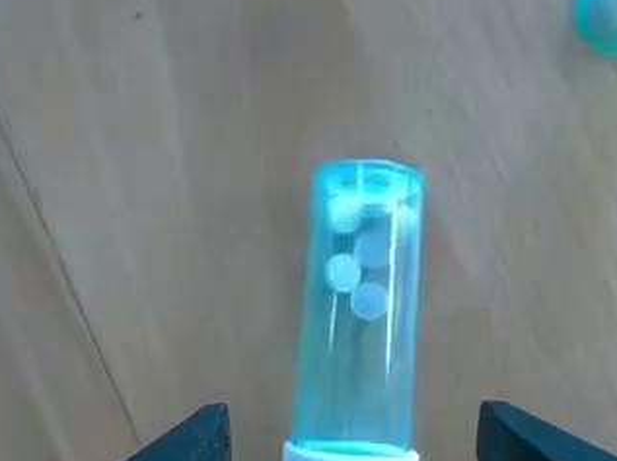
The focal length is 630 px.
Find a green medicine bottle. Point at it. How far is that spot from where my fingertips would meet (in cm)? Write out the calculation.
Where the fingertips would meet: pixel (366, 427), depth: about 10.9 cm
Green medicine bottle: pixel (362, 327), depth: about 13.4 cm
Ahead = object depth - fingertip depth = 13.4 - 10.9 = 2.5 cm
Right of the fingertips: about 0.2 cm
Down from the fingertips: about -1.7 cm
Straight-line distance = sqrt(ahead^2 + right^2 + down^2) = sqrt(2.5^2 + 0.2^2 + (-1.7)^2) = 3.0 cm
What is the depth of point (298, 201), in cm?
14.0
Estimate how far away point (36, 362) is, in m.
0.28
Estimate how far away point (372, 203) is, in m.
0.13
